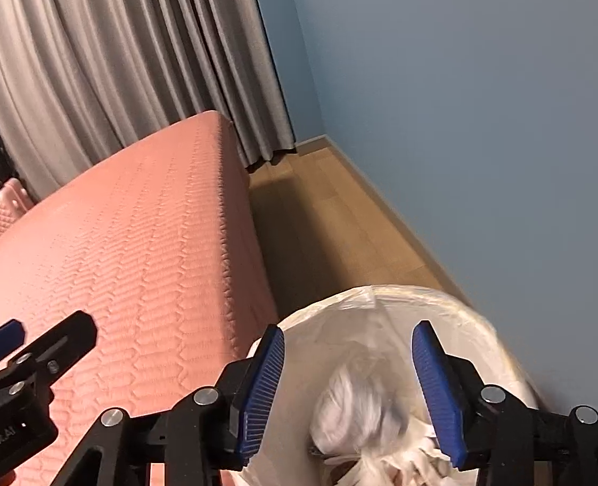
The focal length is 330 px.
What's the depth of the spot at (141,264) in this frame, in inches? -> 19.1 inches.
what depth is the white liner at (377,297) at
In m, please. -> 0.311 metres.
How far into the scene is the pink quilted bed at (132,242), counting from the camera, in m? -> 0.549 metres.
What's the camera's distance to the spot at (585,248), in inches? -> 13.3 inches.
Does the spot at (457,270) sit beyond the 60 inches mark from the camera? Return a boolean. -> False
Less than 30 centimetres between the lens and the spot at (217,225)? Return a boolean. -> False
